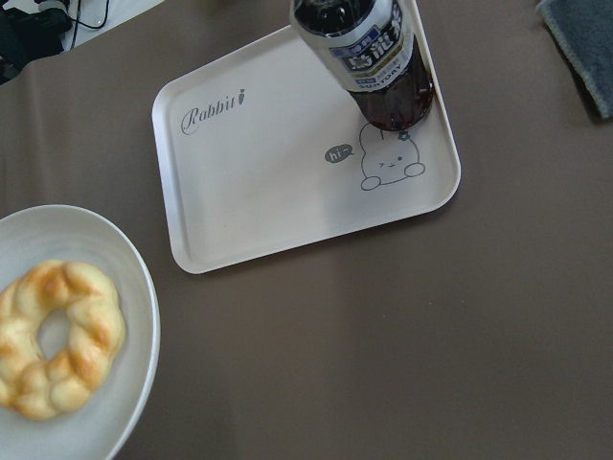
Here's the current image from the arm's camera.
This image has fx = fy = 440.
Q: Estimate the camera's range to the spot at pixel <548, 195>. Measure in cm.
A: 35.4 cm.
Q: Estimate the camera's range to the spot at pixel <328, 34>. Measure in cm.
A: 24.6 cm.
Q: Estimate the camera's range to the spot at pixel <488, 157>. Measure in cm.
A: 37.3 cm.
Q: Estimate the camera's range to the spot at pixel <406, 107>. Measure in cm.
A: 35.9 cm.
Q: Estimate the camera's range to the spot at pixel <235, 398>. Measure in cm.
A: 45.1 cm.
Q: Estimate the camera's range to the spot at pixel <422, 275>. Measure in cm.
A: 38.8 cm.
